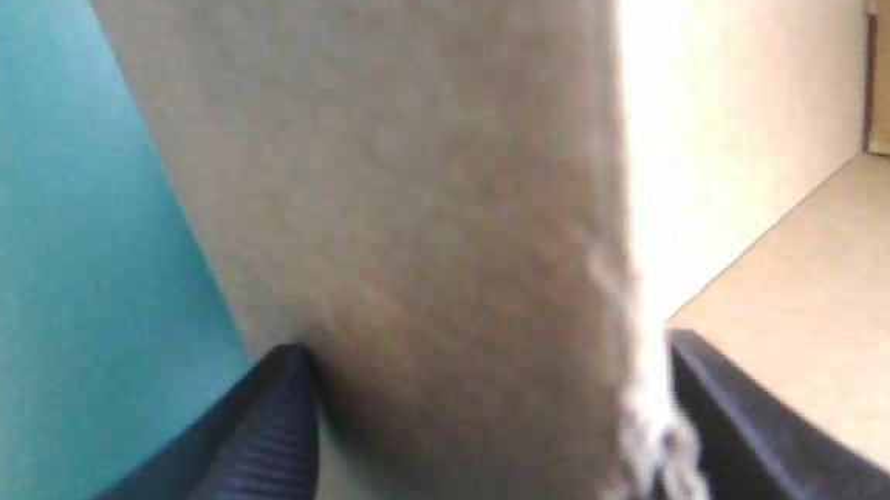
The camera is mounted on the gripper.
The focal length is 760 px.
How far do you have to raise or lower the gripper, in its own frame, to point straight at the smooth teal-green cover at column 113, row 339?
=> It's 6.9cm down.
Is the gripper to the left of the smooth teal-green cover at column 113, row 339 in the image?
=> no
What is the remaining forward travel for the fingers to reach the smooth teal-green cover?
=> Roughly 13.0cm ahead of the tips.
